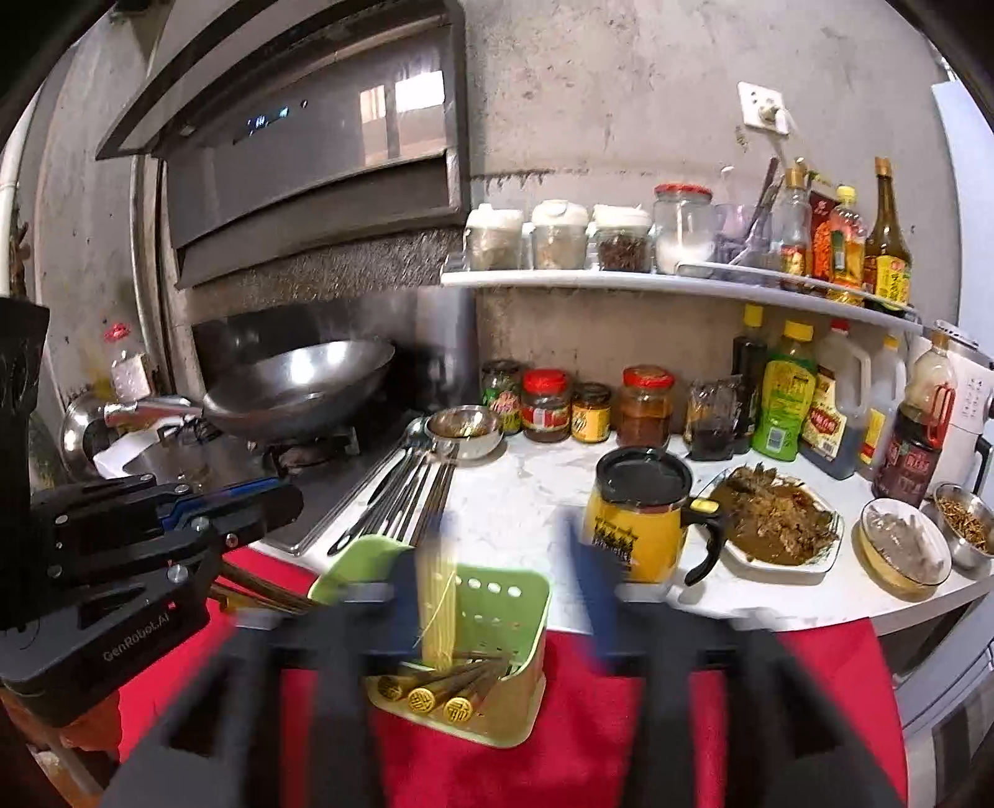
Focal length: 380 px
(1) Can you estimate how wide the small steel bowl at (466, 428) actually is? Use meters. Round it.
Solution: The small steel bowl at (466, 428): about 0.10 m.
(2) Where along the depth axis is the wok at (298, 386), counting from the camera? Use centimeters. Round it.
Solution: About 69 cm.
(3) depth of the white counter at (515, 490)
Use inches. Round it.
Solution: Close to 21 in.
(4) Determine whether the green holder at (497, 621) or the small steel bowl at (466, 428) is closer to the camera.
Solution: The green holder, I think.
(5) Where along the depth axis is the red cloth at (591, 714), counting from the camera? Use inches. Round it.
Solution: Around 9 in.
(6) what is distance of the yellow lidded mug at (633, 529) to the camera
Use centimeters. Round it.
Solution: Maybe 29 cm.
